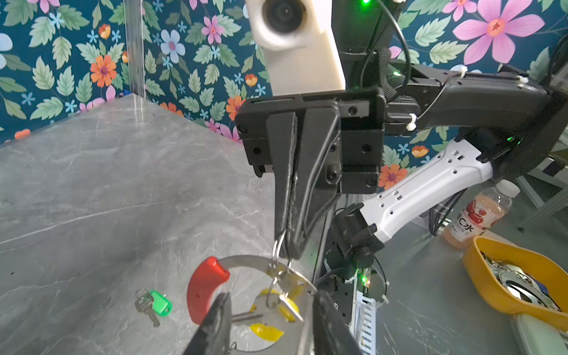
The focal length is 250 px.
Prompt: how far is the point at (x=480, y=336) from the point at (x=353, y=140) in real life
Report lengths in cm. Round it. Leave out the unit.
Response: 59

Prompt: Please tell me the depth of the point at (x=353, y=140) as seen from the camera. Report lengths in cm. Round it. Leave out the unit.
Response: 17

Prompt: Depth difference? the point at (x=480, y=336) vs. the point at (x=6, y=332). Report lengths in cm. Round it. Leave out the unit.
Response: 21

Prompt: What distance is the point at (x=63, y=131) from the camera at? Report lengths in cm. Round it. Leave out the unit.
Response: 59

Prompt: Where along the depth axis is the point at (x=147, y=287), counting from the camera? Report lengths in cm. Round it. Leave out the unit.
Response: 41

Prompt: the depth at the point at (x=408, y=163)? Report lengths in cm. Round it. Leave out the unit.
Response: 70

Prompt: Tell me the distance from the viewpoint to the point at (x=509, y=154). Report lengths in cm. Round it. Leave out the unit.
Response: 35

